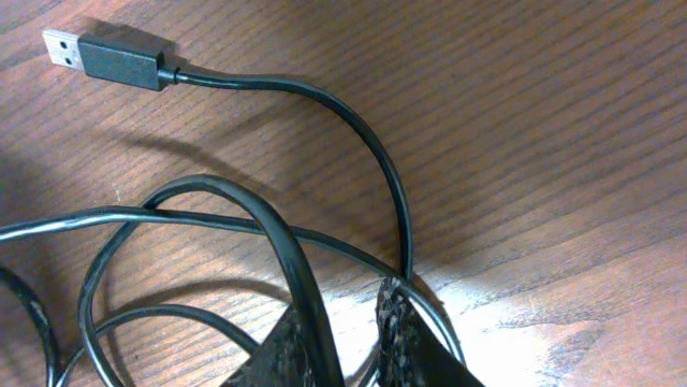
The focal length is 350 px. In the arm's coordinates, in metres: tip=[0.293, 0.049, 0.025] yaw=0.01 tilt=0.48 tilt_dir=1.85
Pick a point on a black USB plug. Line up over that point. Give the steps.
Black USB plug: pixel (111, 60)
Going straight down, the gripper lands at: (353, 288)
Offset right in the picture ≈ -0.089 m
Offset up in the picture ≈ 0.083 m
Picture right, in the arm's axes = (cos(yaw), sin(yaw)) = (cos(0.01), sin(0.01)) = (1.000, 0.010)
Picture up, in the arm's axes = (-sin(yaw), cos(yaw)) = (-0.010, 1.000)
Move = offset right · picture right + offset up · picture up = -0.089 · (1.000, 0.010) + 0.083 · (-0.010, 1.000) = (-0.090, 0.082) m
New position = tip + move = (0.293, 0.049) + (-0.090, 0.082) = (0.203, 0.131) m
Distance to move = √((-0.090)² + 0.082²) = 0.122 m
Lined up before moving (within 0.02 m)? 0.122 ≥ 0.02, so no
